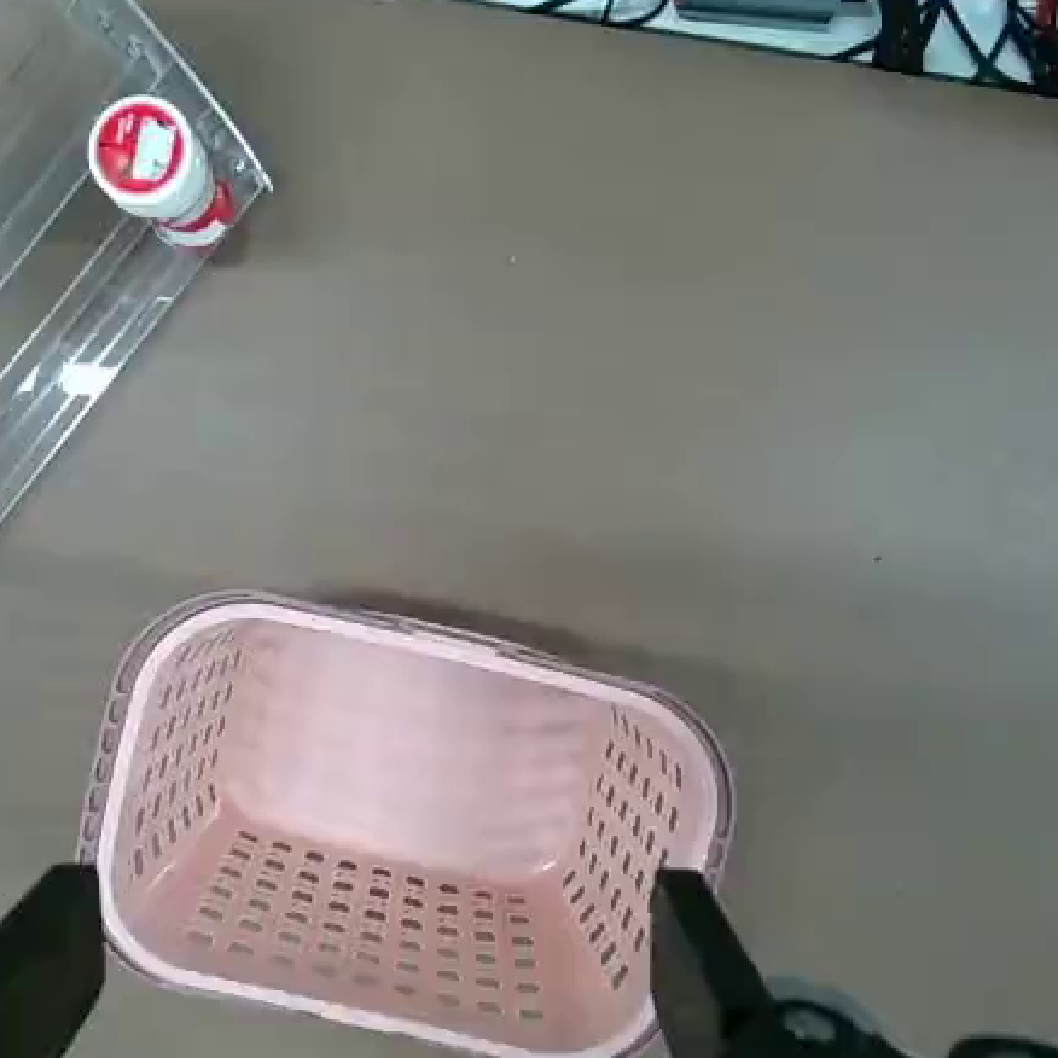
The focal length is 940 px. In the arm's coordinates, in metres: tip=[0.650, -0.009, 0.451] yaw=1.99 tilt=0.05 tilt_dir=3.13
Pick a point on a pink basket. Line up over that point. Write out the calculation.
Pink basket: at (407, 638)
Where the gripper would land: (411, 638)
Offset right in the image ≈ -0.002 m
Offset up in the image ≈ 0.000 m
Image right, in the arm's axes = (cos(yaw), sin(yaw)) = (cos(1.99), sin(1.99)) = (-0.407, 0.913)
Image up, in the arm's axes = (-sin(yaw), cos(yaw)) = (-0.913, -0.407)
Move = offset right * image right + offset up * image up = -0.002 * (-0.407, 0.913) + 0.000 * (-0.913, -0.407) = (0.001, -0.002) m
Target = tip + move = (0.650, -0.009) + (0.001, -0.002) = (0.651, -0.011) m
Distance to move = sqrt(0.001^2 + (-0.002)^2) = 0.002 m
Lined up before the move (within 0.02 m)? 0.002 < 0.02, so yes
